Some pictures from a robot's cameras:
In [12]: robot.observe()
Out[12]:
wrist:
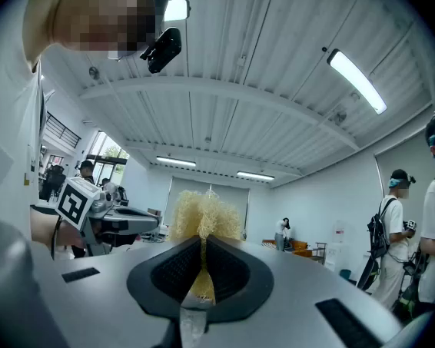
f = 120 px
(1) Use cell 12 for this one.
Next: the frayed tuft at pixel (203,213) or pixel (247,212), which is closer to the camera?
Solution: frayed tuft at pixel (203,213)
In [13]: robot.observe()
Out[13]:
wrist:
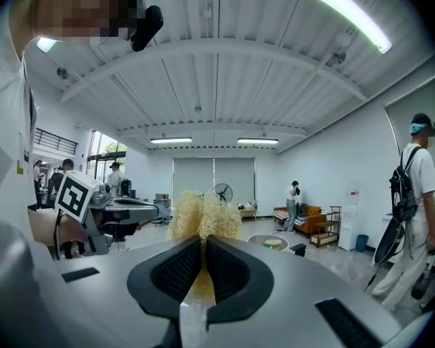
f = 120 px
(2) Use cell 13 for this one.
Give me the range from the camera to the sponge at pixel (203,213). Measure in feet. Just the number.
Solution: 0.4
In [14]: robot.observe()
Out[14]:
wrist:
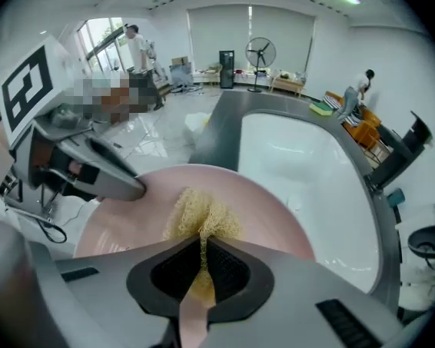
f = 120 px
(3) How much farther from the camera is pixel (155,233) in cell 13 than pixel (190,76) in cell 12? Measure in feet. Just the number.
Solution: 4.3
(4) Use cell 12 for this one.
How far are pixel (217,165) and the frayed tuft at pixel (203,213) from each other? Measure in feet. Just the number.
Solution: 12.6
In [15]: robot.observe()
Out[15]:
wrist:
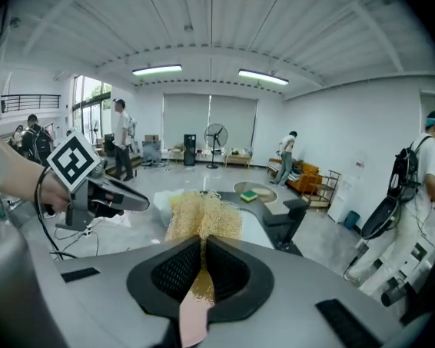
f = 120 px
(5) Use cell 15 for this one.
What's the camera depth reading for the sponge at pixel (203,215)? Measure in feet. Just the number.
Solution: 0.4
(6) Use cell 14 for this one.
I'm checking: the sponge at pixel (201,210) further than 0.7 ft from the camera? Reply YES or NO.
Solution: NO.
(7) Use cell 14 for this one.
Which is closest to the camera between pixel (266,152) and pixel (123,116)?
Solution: pixel (266,152)
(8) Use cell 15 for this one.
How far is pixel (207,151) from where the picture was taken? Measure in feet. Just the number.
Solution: 13.2
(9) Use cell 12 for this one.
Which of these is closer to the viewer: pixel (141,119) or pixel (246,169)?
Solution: pixel (141,119)
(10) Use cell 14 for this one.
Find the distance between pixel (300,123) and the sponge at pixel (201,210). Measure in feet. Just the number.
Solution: 1.3
